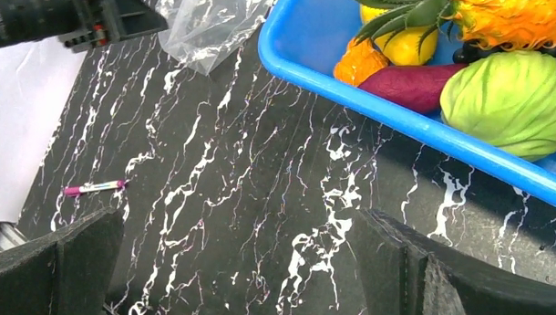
Of the point at (246, 314) and the point at (415, 279), the shallower in depth is the point at (415, 279).
Of the point at (179, 27) and the green cabbage at (514, 100), the shallower in depth is the green cabbage at (514, 100).
Of the point at (198, 23) and the point at (468, 89), the shallower in depth is the point at (468, 89).
Of the point at (199, 299) and the point at (540, 126), the shallower in depth is the point at (540, 126).
The camera is separated from the blue bin at (382, 106) by 31.7 cm.
Between the green cabbage at (514, 100) and the blue bin at (382, 106), the distance is 9.6 cm.
The point at (199, 299) and the point at (415, 279) are 44.9 cm apart.
